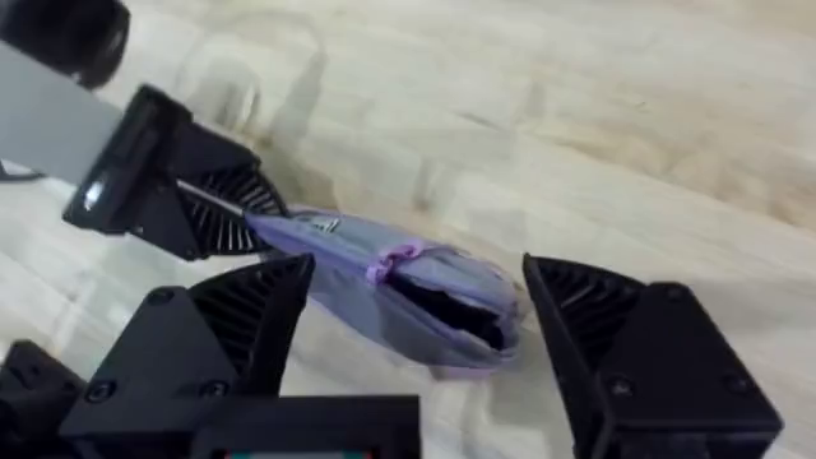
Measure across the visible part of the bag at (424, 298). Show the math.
True size ≈ 20.1 cm
Edge pixels: (261, 215), (517, 346)
Apparent size = √((517 − 261)² + (346 − 215)²) = 288 px
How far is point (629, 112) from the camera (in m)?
0.356
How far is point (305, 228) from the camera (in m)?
0.315
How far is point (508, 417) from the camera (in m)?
0.347
